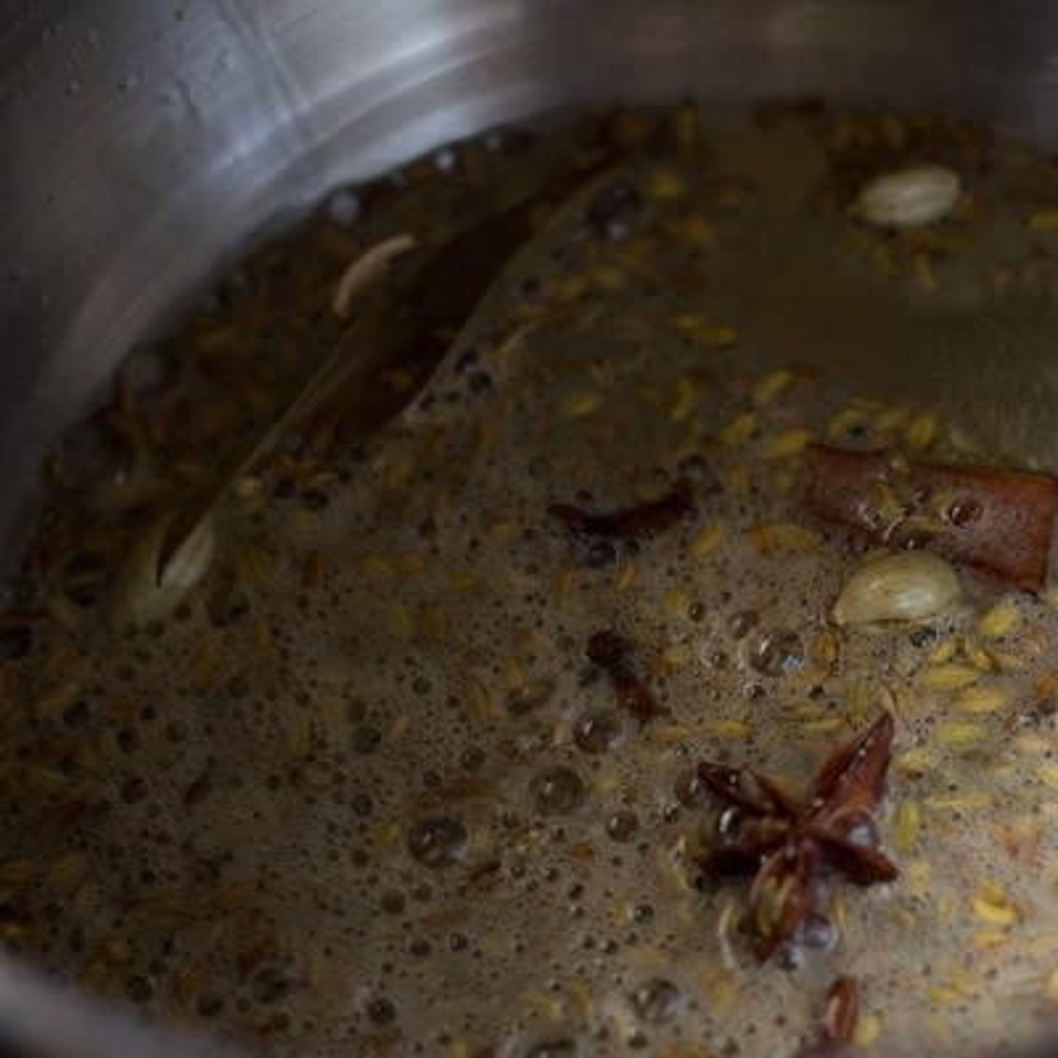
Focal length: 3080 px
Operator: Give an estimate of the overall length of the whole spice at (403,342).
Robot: 7 cm.
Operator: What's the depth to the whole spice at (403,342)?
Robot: 34 cm.
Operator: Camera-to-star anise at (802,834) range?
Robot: 30 cm.
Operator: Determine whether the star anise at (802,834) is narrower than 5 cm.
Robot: Yes.
